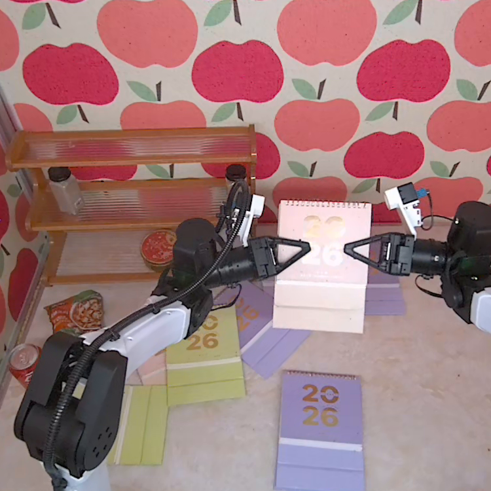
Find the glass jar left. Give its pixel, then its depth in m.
(65, 186), 0.984 m
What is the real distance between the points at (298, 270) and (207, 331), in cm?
30.3
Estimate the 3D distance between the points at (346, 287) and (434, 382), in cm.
33.3
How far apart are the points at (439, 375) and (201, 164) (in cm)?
70.3
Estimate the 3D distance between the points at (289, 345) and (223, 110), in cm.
52.3
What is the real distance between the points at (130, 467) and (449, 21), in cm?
100.7
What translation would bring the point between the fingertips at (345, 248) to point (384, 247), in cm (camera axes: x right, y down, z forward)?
5.8, 0.0, -2.5
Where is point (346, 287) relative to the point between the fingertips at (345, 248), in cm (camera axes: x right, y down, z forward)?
0.2, 6.4, -0.3
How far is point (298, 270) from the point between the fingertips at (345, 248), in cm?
8.7
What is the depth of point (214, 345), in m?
0.989
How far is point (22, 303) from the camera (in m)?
1.139
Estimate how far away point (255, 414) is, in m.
0.919
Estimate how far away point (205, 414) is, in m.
0.919
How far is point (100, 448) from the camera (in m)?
0.514
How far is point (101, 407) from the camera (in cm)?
49.0
